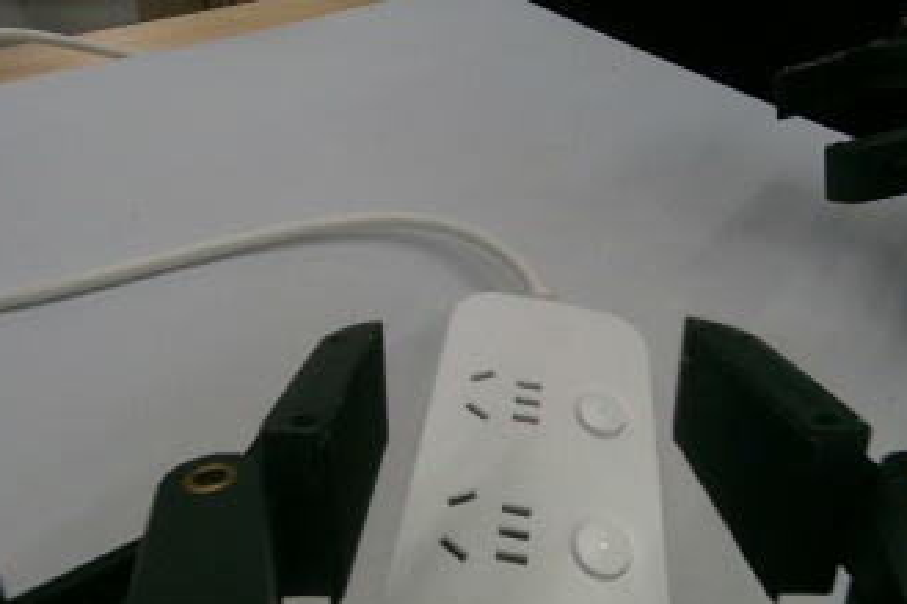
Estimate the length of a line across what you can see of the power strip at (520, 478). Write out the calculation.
Physical size: about 6.7 cm
Opposite edges: (414, 478), (657, 478)
Size in the image = 657 - 414 = 243 px
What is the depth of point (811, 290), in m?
0.284
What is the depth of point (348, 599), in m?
0.163
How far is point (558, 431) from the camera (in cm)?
17.2
